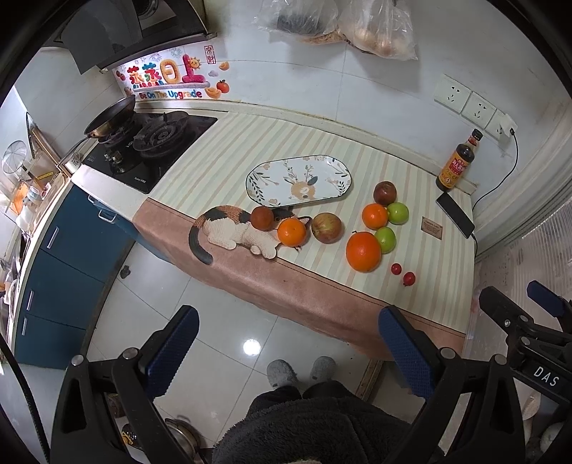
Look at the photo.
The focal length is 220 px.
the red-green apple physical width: 68 mm
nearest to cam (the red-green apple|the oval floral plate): the red-green apple
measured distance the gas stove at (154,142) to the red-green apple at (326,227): 712 mm
